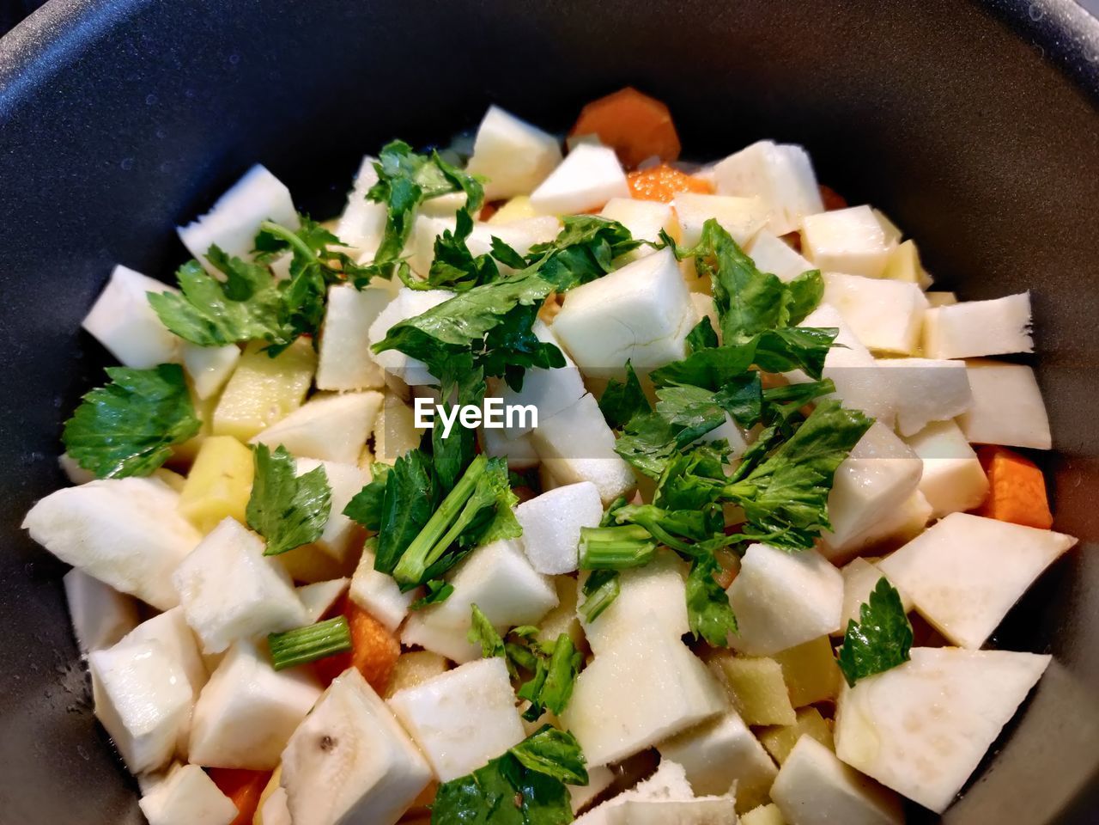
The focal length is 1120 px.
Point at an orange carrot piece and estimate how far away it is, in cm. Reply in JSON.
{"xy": [631, 126], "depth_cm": 27.2}
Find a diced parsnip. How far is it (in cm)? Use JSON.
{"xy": [932, 718], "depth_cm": 19.1}
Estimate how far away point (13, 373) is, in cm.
22.2
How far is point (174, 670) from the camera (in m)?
0.209
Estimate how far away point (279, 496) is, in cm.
21.5
